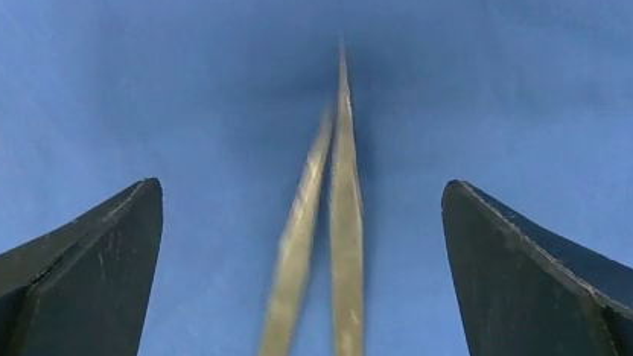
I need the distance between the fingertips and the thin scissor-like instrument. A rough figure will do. 4 centimeters
